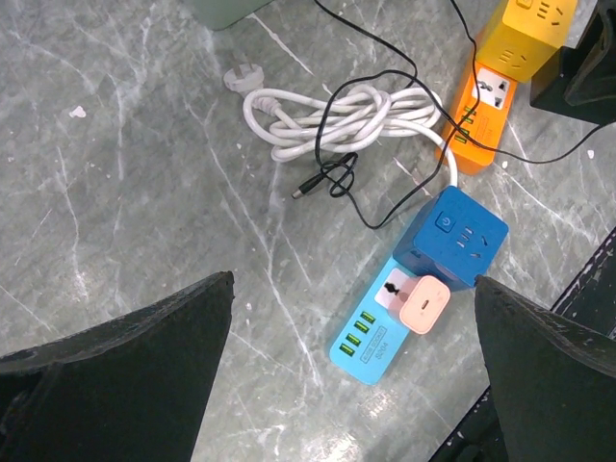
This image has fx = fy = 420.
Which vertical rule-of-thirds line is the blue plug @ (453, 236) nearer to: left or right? Right.
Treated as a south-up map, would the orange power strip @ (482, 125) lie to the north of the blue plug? No.
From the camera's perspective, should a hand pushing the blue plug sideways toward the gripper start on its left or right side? Right.
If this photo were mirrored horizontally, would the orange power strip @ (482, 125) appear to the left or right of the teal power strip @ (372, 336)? Left.
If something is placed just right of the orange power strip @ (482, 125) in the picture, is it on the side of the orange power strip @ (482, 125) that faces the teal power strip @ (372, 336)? No.
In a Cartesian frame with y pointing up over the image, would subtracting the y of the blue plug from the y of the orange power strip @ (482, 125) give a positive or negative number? Positive.
